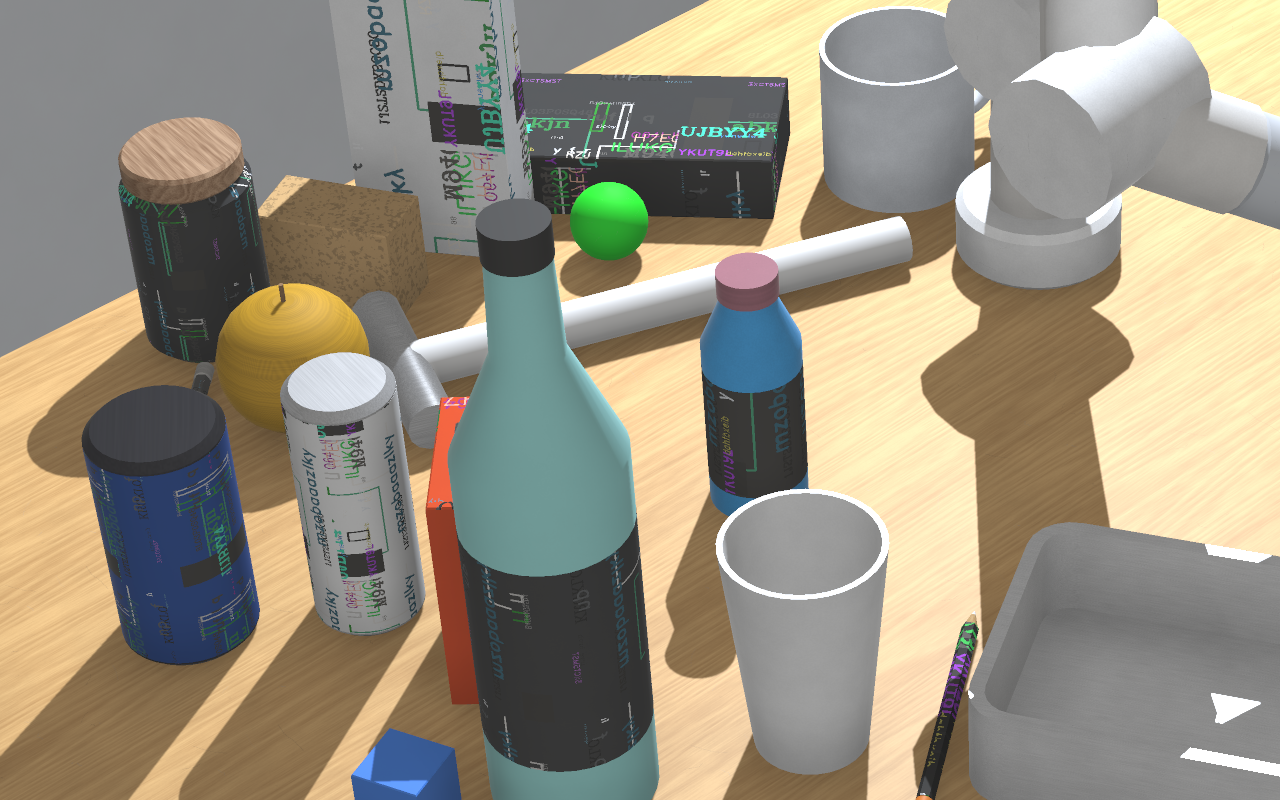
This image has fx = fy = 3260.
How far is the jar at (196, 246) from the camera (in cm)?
171.5
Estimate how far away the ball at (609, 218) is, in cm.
175.5
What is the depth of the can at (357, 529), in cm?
159.6
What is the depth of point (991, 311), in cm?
172.1
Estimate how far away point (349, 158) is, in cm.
209.2
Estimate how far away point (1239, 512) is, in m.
1.575
